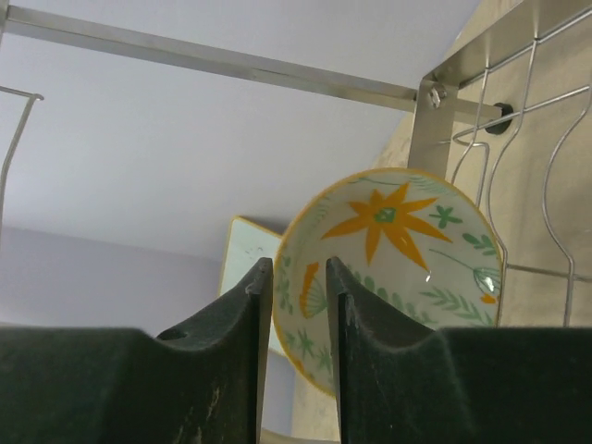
Q1. I want to know how far the spot at (253, 261) is from the camera.
A1. ~78.9 cm

Q2. I want to know how far the spot at (497, 101) is from the camera.
A2. ~28.4 cm

Q3. I want to know how far the spot at (15, 346) is from the camera.
A3. ~3.4 cm

